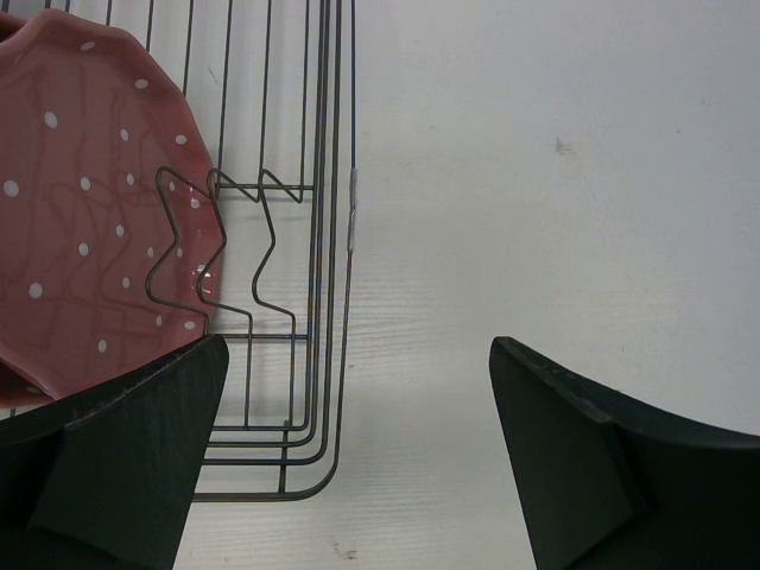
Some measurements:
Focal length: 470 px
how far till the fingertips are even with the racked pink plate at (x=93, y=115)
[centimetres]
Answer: 13.6 cm.
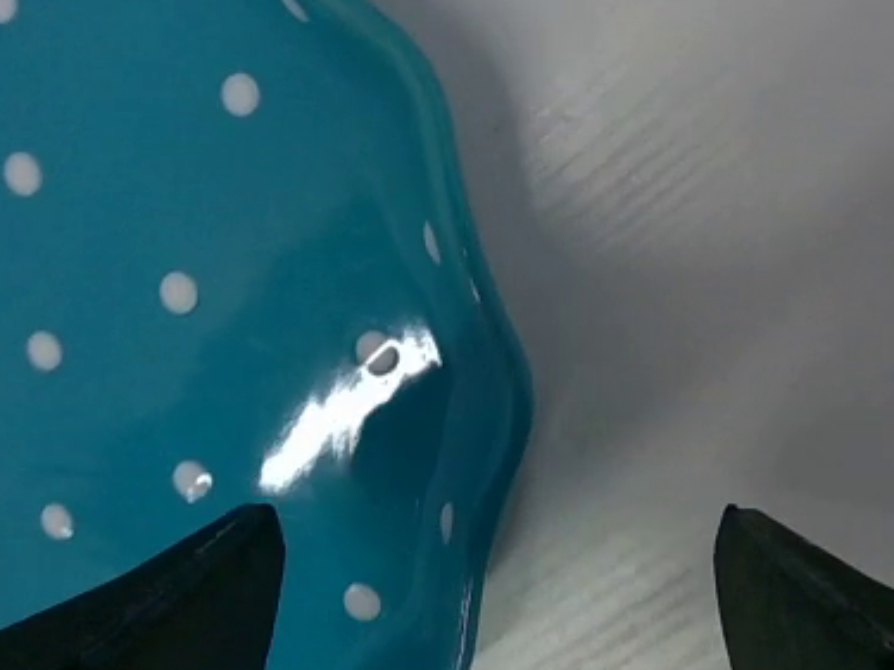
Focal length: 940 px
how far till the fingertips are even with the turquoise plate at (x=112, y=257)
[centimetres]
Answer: 4.8 cm.
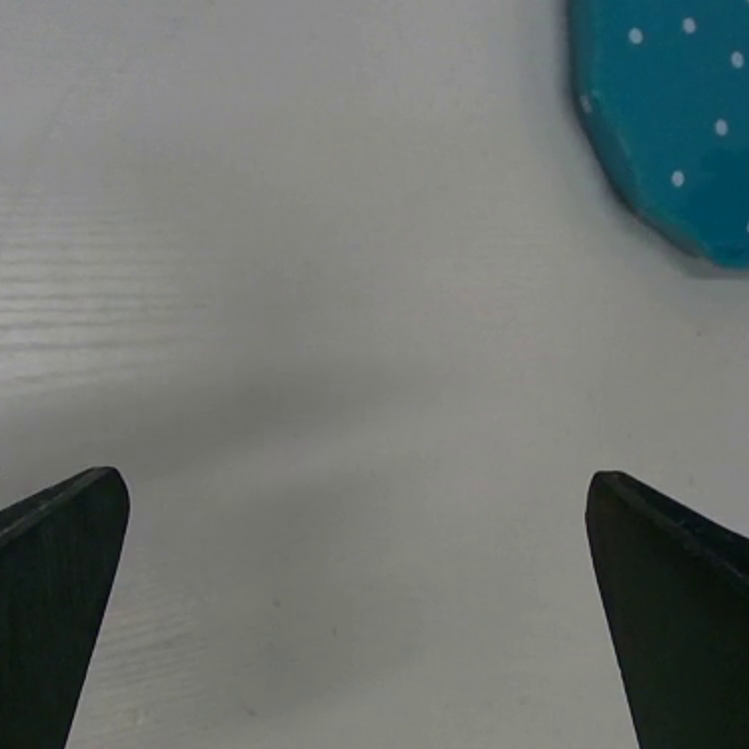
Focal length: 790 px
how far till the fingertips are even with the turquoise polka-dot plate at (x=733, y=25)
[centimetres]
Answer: 27.8 cm.
